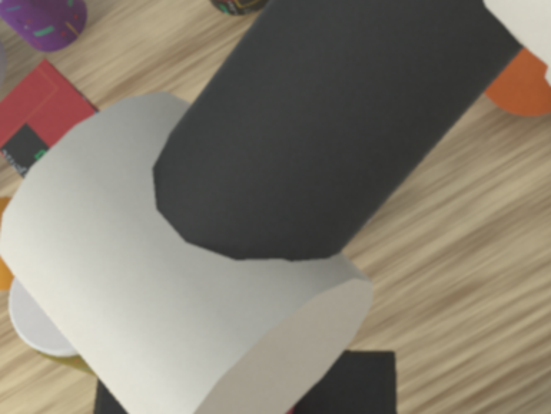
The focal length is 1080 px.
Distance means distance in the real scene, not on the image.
distance from the spot at (435, 228) to the spot at (179, 182) is roughly 49.8 cm
Looking through the camera, the spot at (20, 98) is about 68.1 cm away.
Between the spot at (435, 228) and the spot at (171, 360), the one lying at greater depth is the spot at (435, 228).
Measured from the camera, the spot at (292, 69) is 29.7 cm away.
Looking through the camera, the spot at (226, 113) is about 31.1 cm away.
Along the camera's viewing axis, the spot at (462, 79) is 29.4 cm out.
The photo places the spot at (179, 182) at a depth of 32.1 cm.
The spot at (292, 69) and the spot at (226, 113) are 2.6 cm apart.
